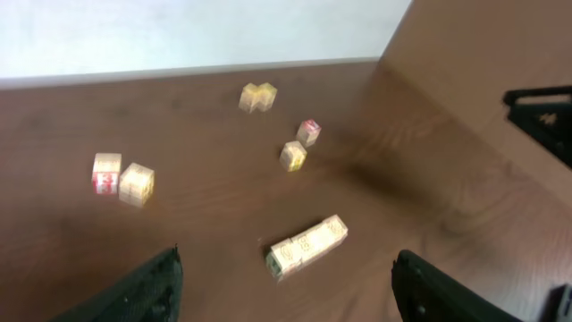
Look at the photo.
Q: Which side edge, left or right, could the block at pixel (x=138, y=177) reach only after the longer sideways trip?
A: Right
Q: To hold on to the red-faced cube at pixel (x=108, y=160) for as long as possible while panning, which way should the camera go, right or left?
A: Left
